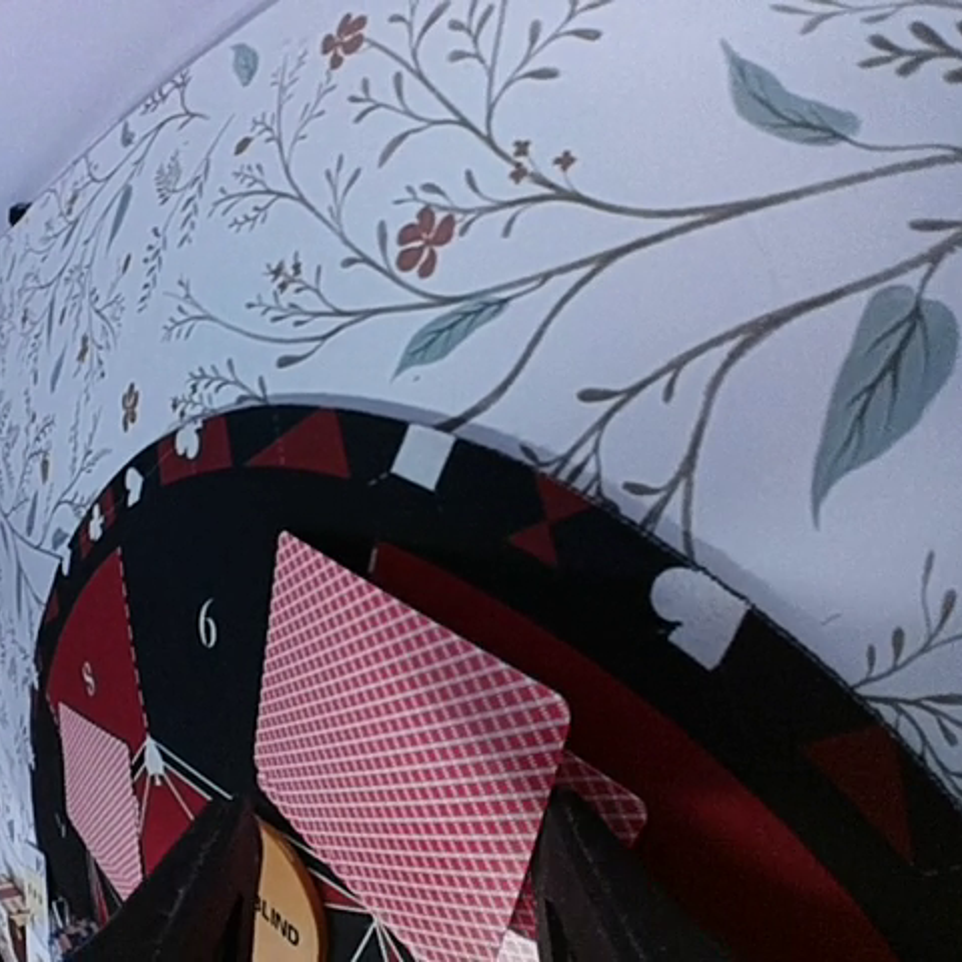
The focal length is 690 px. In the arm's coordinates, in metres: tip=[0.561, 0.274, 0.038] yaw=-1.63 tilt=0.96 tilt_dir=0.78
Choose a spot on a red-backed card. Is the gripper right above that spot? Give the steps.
Red-backed card: pixel (407, 750)
Going straight down, the gripper lands at: (479, 793)
Gap right in the picture ~ -0.017 m
Gap up in the picture ~ 0.005 m
Picture right, in the arm's axes = (cos(yaw), sin(yaw)) = (cos(-1.63), sin(-1.63)) = (-0.059, -0.998)
Picture up, in the arm's axes = (-sin(yaw), cos(yaw)) = (0.998, -0.059)
Move = gap right * picture right + gap up * picture up = -0.017 * (-0.059, -0.998) + 0.005 * (0.998, -0.059) = (0.006, 0.017) m
New position = tip + move = (0.561, 0.274) + (0.006, 0.017) = (0.567, 0.291) m
Distance to move = sqrt(0.006**2 + 0.017**2) = 0.018 m
Lined up (within 0.02 m)? 0.018 < 0.02, so yes
